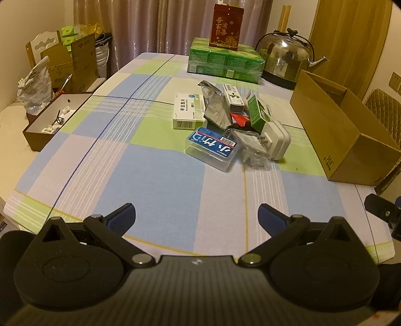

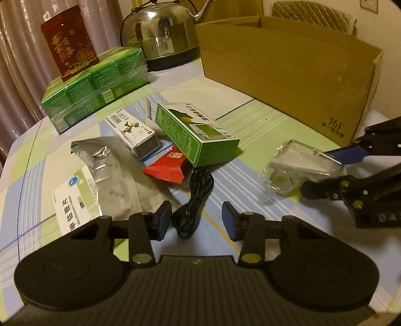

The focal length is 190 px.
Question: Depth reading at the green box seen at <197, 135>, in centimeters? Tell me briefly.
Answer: 19.1 centimetres from the camera.

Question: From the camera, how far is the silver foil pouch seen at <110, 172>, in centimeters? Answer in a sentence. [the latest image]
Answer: The depth is 16.7 centimetres.

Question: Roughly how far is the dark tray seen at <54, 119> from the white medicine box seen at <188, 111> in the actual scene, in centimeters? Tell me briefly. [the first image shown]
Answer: Estimated: 80.1 centimetres.

